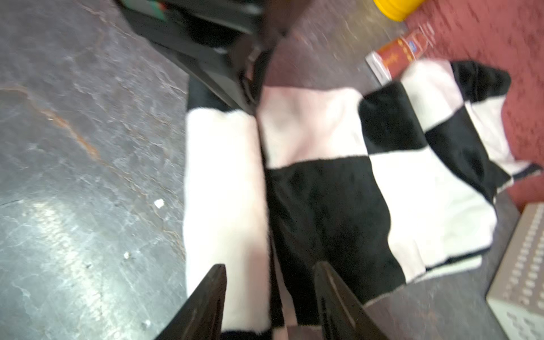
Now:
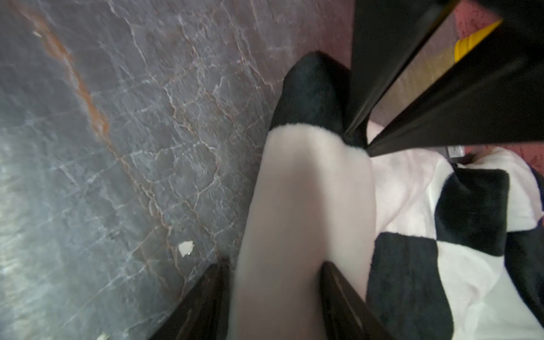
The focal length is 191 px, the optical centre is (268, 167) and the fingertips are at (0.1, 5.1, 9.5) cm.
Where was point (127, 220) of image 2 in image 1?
[121, 195]
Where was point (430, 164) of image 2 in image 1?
[336, 99]
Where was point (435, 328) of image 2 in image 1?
[373, 218]
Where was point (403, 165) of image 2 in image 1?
[306, 108]
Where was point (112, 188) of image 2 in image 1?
[109, 182]
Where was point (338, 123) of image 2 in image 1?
[216, 101]
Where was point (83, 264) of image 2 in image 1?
[106, 221]
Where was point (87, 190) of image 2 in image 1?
[97, 185]
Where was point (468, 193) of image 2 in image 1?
[375, 109]
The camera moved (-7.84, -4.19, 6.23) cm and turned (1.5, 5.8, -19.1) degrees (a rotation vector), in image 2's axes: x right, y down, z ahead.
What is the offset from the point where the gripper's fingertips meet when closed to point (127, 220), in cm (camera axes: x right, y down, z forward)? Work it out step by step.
In image 1: (121, 195)
Lens distortion: small
Without the rotation = (121, 195) rotated by (-1.5, -5.8, 19.1) degrees = (86, 145)
Disparity in y = 145 - 220 = -75 px
Pixels from centre = 145 - 167 = -22 px
Depth = (focal length * move down - pixels from centre * move ahead) / disparity = (191 * (-4.19) - (-22) * 6.23) / (-75) = (-800.29 - (-137.06)) / (-75) = -663.23 / (-75) = 8.8 cm
Right of the camera: about -6.6 cm
Down from the camera: about 2.3 cm
Offset = (right, down, depth) - fingertips = (-6.6, 2.3, 8.8) - (0.1, 5.1, 9.5) = (-6.7, -2.8, -0.7) cm
Would closing now pinch that exact spot? no
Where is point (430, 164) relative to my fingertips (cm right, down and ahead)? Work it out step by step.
In image 1: (336, 99)
Lens distortion: small
Without the rotation = (336, 99) rotated by (-1.5, -5.8, 19.1) degrees = (332, 128)
Disparity in x = 332 - 430 = -98 px
Pixels from centre = 332 - 268 = 64 px
Depth = (focal length * move right - pixels from centre * move ahead) / disparity = (191 * (-7.84) - 64 * 6.23) / (-98) = (-1497.44 - 398.72) / (-98) = -1896.16 / (-98) = 19.3 cm
Right of the camera = (x - centre x) * depth / focal length = (430 - 268) * 19.3 / 191 = 16.4 cm
Down from the camera = (y - centre y) * depth / focal length = (164 - 167) * 19.3 / 191 = -0.3 cm
Offset = (right, down, depth) - fingertips = (16.4, -0.3, 19.3) - (0.1, 5.1, 9.5) = (16.3, -5.4, 9.8) cm
Would closing now pinch that exact spot? no
